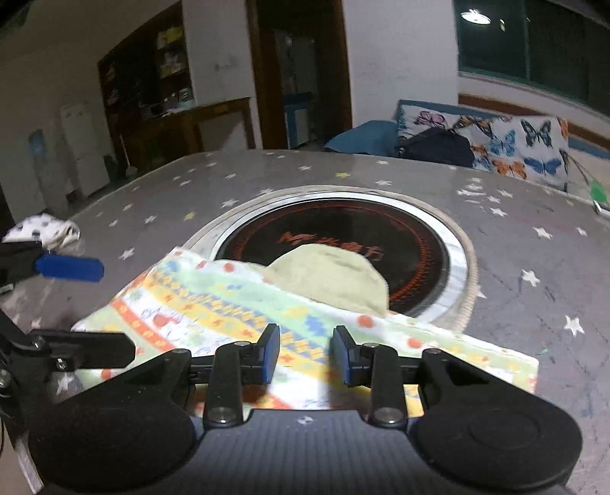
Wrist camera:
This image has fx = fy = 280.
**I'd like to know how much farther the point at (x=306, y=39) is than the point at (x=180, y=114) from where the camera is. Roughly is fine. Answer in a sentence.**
Along the optical axis, the point at (x=306, y=39) is offset behind the point at (x=180, y=114) by 141 centimetres.

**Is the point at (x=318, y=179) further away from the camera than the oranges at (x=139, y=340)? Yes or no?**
I can't spot any oranges.

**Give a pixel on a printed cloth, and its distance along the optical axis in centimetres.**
(x=229, y=305), 19 centimetres

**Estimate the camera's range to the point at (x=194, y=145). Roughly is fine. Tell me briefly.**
The point at (x=194, y=145) is at a depth of 184 centimetres.

